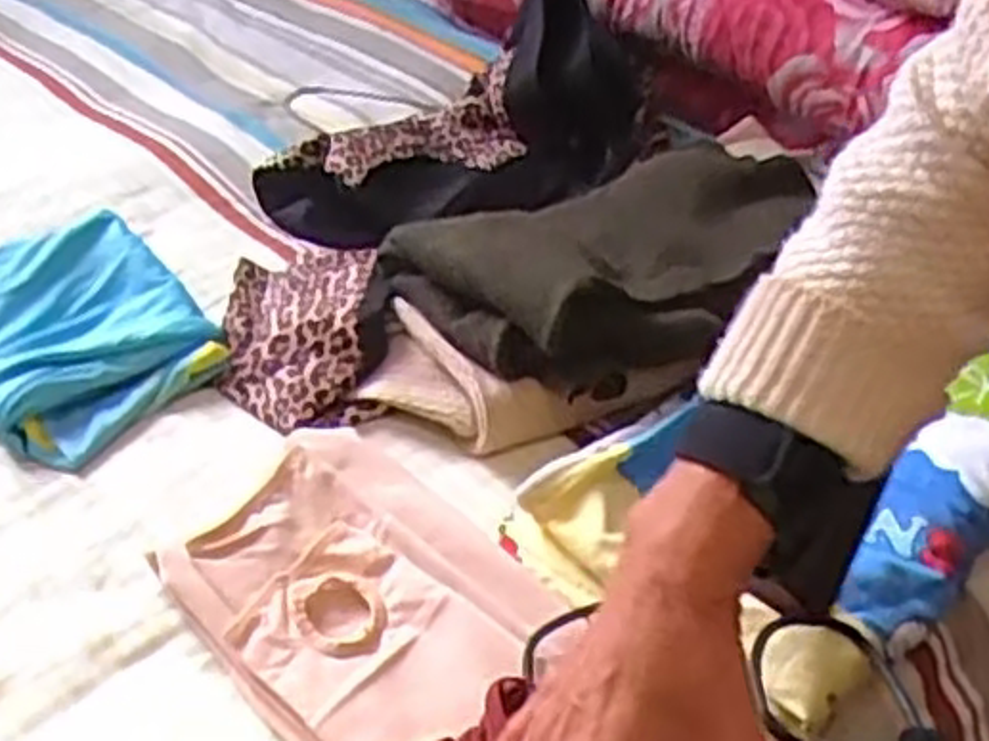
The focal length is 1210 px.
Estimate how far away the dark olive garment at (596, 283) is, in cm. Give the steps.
Edges: (390, 294), (809, 178)
Actual span ≈ 28.6 cm
Apparent span = sqrt((809 - 390)^2 + (294 - 178)^2) = 435 px
Depth = focal length * actual span / apparent span = 1210 * 28.6 / 435 = 79.6 cm
